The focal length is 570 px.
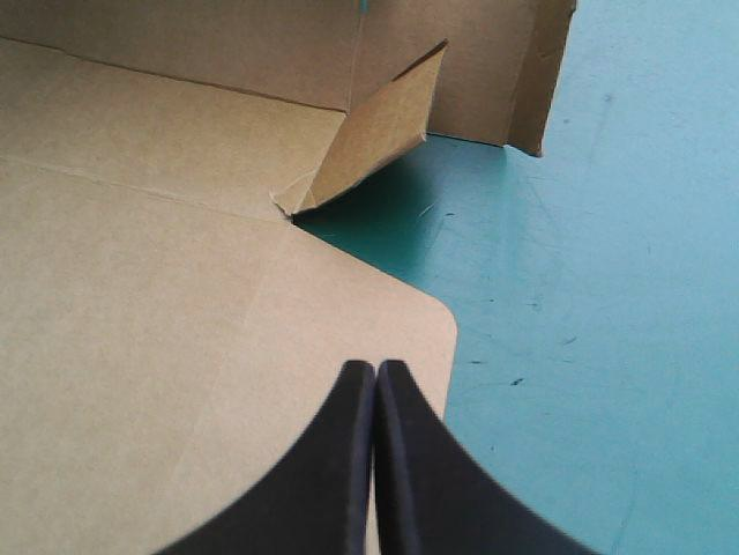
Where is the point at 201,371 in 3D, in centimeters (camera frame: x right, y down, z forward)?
(-7.3, 5.3, 25.1)

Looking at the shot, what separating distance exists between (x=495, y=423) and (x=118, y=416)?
0.156 meters

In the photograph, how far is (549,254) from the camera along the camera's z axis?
0.961 feet

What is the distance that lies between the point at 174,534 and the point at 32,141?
0.245m

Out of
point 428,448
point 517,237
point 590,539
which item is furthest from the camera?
point 517,237

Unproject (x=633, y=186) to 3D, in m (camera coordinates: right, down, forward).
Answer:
(0.147, -0.035, 0.319)

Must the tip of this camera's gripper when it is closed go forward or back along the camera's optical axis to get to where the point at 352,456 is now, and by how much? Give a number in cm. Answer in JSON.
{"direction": "back", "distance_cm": 4.0}

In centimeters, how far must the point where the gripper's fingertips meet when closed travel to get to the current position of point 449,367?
13.8

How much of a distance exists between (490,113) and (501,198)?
5.4 centimetres

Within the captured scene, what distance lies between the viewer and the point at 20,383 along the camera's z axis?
0.244 m

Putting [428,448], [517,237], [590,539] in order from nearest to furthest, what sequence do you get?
[428,448], [590,539], [517,237]

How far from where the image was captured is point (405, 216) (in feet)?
1.022

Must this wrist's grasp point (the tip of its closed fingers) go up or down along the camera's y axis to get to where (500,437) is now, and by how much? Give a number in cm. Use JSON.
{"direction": "down", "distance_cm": 4.5}

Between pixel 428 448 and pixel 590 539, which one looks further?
pixel 590 539

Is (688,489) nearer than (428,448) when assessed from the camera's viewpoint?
No

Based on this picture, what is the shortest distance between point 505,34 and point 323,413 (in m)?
0.264

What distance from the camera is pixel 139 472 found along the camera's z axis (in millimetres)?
224

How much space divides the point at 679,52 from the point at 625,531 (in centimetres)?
32.0

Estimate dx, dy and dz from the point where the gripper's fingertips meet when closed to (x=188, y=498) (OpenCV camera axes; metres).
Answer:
(-0.069, 0.062, 0.096)

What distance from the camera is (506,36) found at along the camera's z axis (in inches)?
11.98

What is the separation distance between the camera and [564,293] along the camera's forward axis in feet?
0.914

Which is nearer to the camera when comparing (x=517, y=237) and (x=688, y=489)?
(x=688, y=489)

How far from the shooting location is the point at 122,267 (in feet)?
0.931

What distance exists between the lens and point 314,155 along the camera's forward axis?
342 mm

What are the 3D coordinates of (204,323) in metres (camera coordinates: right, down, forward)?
(-0.076, 0.034, 0.266)

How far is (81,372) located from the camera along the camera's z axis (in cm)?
24.8

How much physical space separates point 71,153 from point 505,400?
0.274 metres
